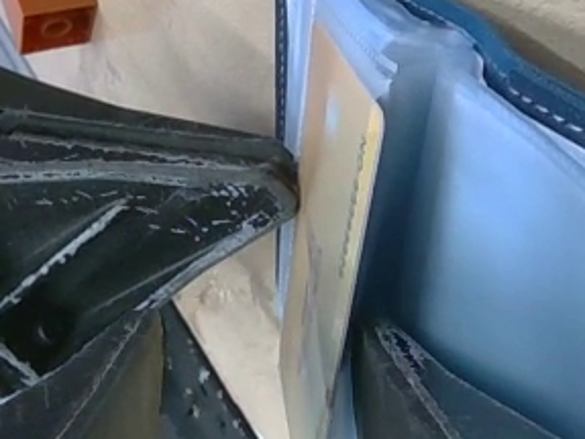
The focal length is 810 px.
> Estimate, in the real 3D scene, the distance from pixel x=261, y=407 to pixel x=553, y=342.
18.5 centimeters.
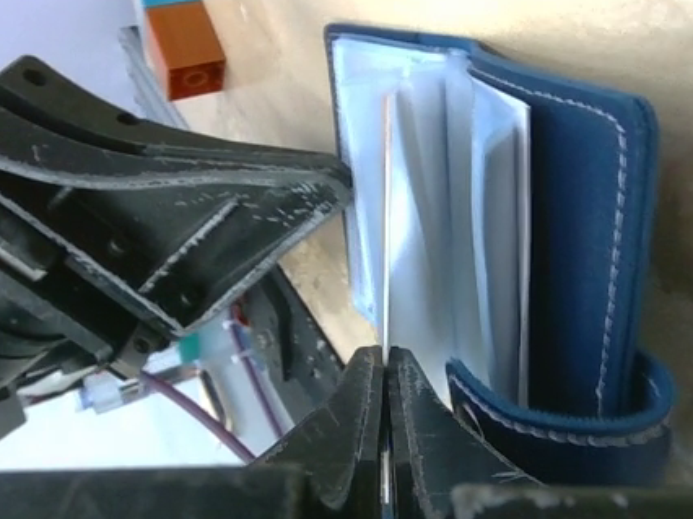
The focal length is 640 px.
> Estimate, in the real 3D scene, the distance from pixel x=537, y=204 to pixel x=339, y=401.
5.9 centimeters.
